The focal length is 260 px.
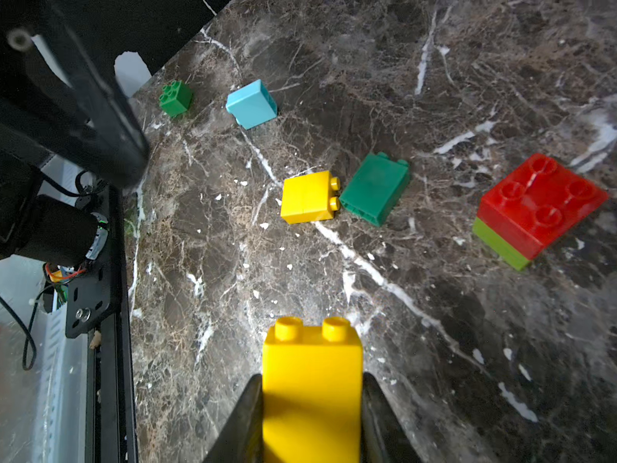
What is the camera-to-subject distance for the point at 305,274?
192 millimetres

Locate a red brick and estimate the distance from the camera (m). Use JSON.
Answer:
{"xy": [537, 200], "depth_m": 0.115}

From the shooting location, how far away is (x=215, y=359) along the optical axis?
0.198 meters

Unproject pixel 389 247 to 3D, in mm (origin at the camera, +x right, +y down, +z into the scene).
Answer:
(54, 10, 174)

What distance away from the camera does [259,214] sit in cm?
23.2

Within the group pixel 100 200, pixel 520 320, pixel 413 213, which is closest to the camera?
pixel 520 320

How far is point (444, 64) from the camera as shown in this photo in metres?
0.208

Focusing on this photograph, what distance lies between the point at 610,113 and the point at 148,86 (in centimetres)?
54.2

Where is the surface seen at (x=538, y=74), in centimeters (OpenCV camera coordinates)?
(15.2, -9.7, 17.5)

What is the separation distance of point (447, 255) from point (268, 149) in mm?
182

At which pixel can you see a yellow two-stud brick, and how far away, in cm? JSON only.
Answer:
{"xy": [311, 360], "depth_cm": 8.1}

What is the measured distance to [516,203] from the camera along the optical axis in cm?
11.8

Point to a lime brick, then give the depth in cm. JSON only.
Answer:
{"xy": [502, 249], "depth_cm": 13.8}

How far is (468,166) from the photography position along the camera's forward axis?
0.564 ft

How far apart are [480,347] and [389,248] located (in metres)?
0.070

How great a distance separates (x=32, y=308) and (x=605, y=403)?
0.535m

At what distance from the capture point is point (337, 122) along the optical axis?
232 mm

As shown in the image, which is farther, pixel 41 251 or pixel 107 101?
pixel 41 251

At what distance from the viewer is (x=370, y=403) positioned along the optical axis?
7.6cm

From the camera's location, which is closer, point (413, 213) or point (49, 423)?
point (413, 213)

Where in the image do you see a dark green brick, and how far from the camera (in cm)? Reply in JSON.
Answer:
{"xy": [375, 188], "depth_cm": 17.6}
